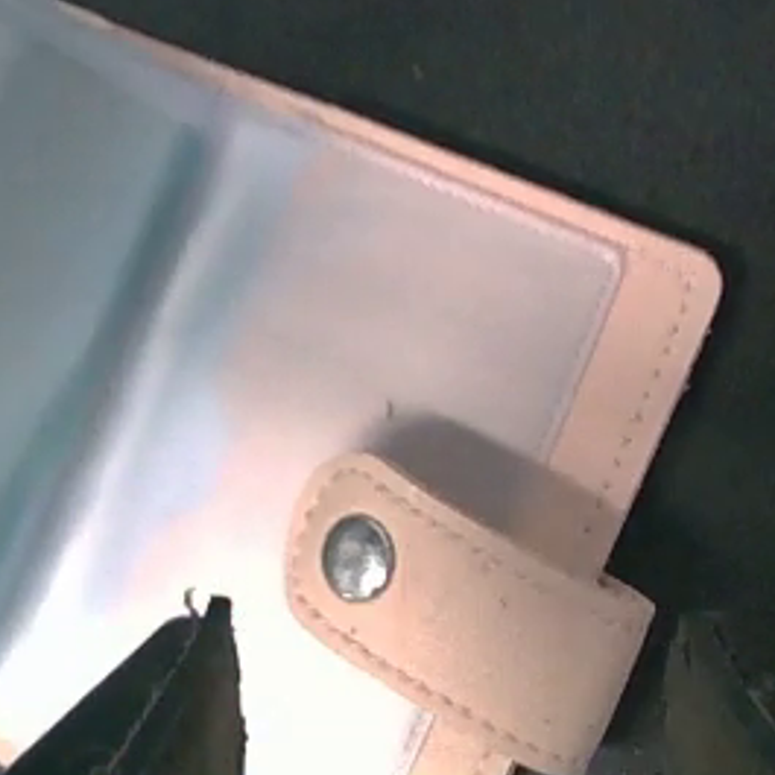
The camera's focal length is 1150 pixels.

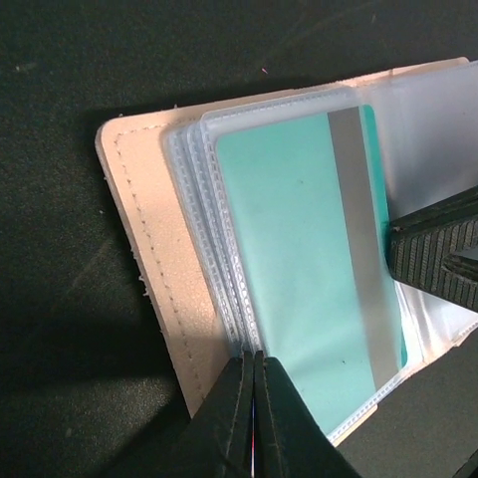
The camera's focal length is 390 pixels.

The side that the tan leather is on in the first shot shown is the right.
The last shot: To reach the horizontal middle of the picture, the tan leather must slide right.
